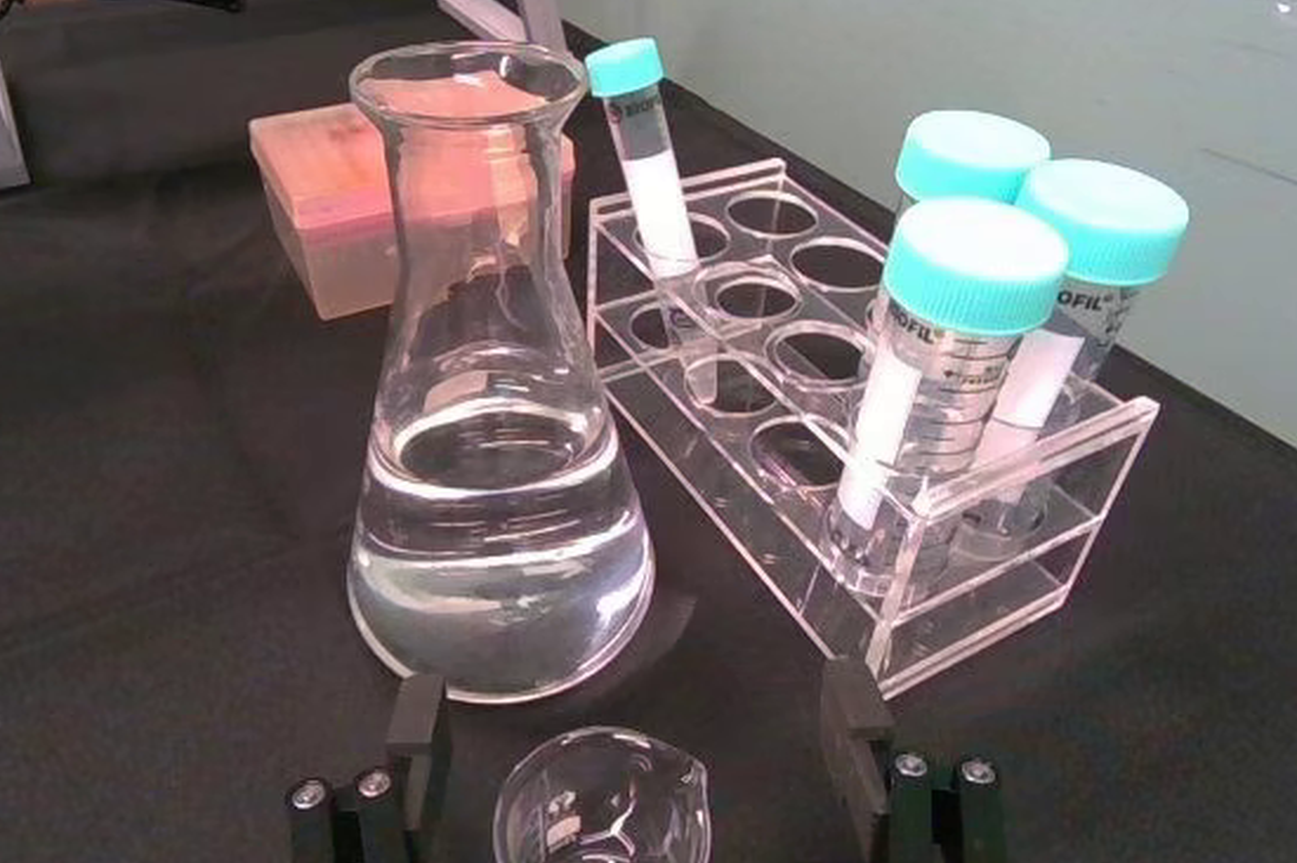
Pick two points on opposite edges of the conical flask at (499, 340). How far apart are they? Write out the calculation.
Actual span ≈ 15.5 cm
Edges: (499, 43), (499, 701)
Apparent span = 701 - 43 = 658 px
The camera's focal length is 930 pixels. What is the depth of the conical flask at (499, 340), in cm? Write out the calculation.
Depth = focal length * actual span / apparent span = 930 * 15.5 / 658 = 21.9 cm
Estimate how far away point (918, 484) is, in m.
0.206
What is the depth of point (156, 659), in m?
0.245
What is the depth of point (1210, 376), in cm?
61.8
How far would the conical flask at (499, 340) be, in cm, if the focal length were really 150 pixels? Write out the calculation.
Depth = focal length * actual span / apparent span = 150 * 15.5 / 658 = 3.5 cm
